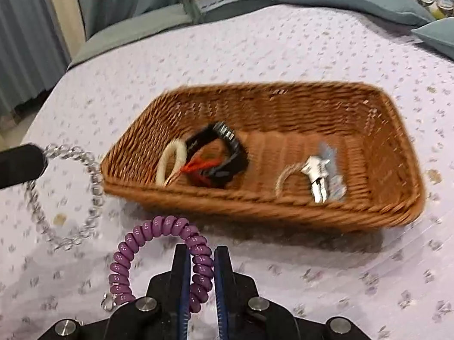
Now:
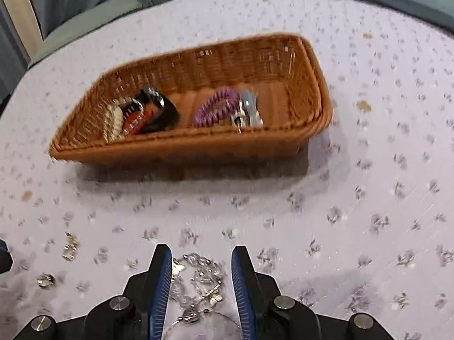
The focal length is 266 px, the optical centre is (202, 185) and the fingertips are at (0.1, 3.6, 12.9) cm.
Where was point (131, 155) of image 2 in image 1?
[194, 206]
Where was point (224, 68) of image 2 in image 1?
[298, 113]
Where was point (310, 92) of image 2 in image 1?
[402, 167]
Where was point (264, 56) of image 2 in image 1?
[342, 106]
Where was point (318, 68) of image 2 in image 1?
[408, 137]
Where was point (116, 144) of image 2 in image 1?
[181, 194]
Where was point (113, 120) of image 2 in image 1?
[176, 157]
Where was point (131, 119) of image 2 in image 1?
[194, 156]
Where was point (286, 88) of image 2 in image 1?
[361, 146]
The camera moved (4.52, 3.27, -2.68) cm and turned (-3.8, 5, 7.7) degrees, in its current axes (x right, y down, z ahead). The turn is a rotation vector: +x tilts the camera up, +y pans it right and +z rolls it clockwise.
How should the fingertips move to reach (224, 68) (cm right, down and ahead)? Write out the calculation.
Same point in image 1: (298, 113)
Lens distortion: too large to triangulate
Depth ≈ 31.7 cm
Right of the camera ≈ 2.9 cm
Down from the camera ≈ -15.0 cm
Offset = (right, down, depth) − fingertips = (2.9, -15.0, 31.7) − (0.1, 3.6, 12.9) = (2.8, -18.6, 18.8) cm
Would the fingertips close on that exact spot? no
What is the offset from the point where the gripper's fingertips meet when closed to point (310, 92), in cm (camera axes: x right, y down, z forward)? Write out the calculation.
Same point in image 1: (402, 167)
Lens distortion: too large to triangulate
Depth ≈ 20.4 cm
Right of the camera ≈ 9.3 cm
Down from the camera ≈ -8.0 cm
Offset = (right, down, depth) − fingertips = (9.3, -8.0, 20.4) − (0.1, 3.6, 12.9) = (9.2, -11.6, 7.5) cm
Would the fingertips close on that exact spot? no
